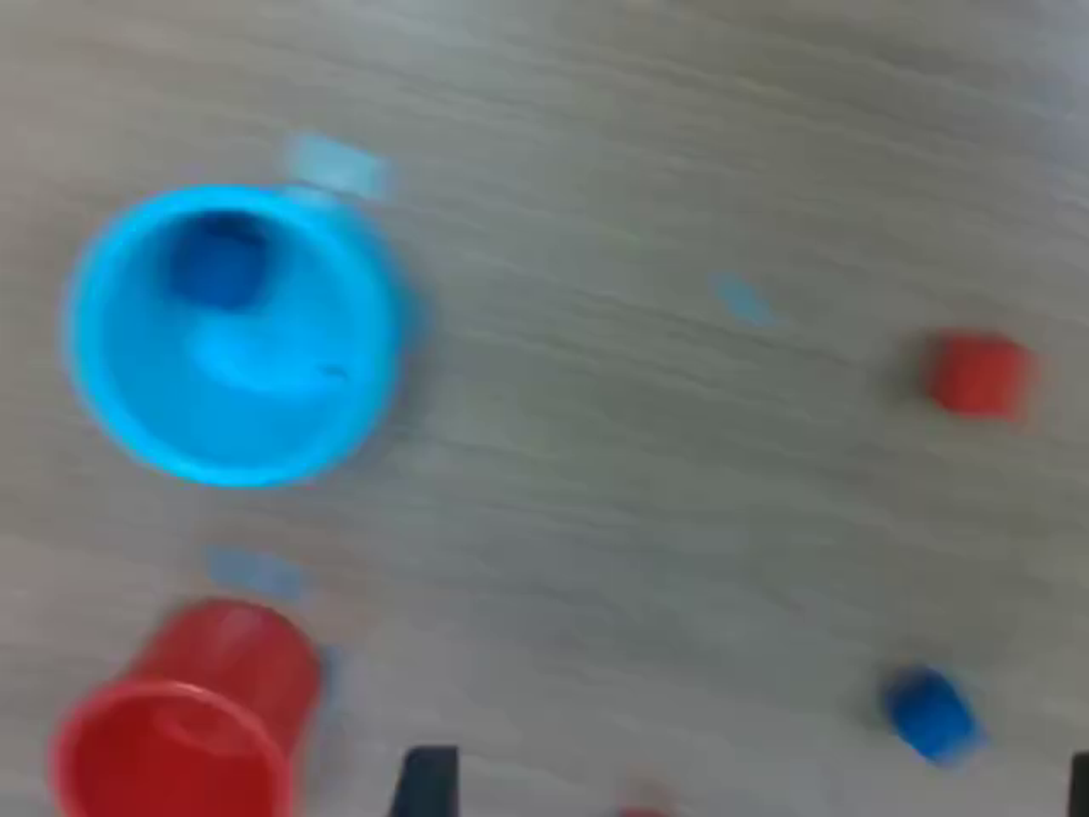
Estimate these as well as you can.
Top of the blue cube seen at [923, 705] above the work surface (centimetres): 3
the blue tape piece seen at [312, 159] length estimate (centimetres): 4
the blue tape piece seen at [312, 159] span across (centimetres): 2
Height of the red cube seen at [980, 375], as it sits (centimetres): 3
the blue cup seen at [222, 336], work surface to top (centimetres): 7
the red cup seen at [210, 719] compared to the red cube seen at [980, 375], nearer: red cube
